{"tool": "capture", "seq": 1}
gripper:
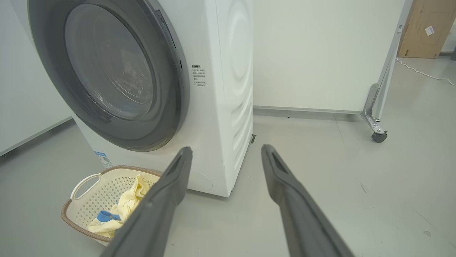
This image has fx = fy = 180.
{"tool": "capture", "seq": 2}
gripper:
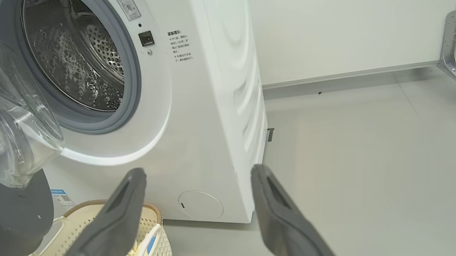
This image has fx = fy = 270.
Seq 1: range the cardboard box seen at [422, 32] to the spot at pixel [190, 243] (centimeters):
312.3
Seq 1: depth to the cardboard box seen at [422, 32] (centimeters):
193.0
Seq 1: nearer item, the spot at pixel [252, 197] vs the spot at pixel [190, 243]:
spot at pixel [190, 243]
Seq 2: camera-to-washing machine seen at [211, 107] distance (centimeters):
46.7
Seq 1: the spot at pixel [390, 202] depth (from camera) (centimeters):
57.3
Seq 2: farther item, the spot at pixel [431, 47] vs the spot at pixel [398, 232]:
spot at pixel [431, 47]
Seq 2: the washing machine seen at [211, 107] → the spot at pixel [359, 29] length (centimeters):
75.6
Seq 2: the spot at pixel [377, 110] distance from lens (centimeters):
95.2
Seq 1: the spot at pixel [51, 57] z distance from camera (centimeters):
48.9
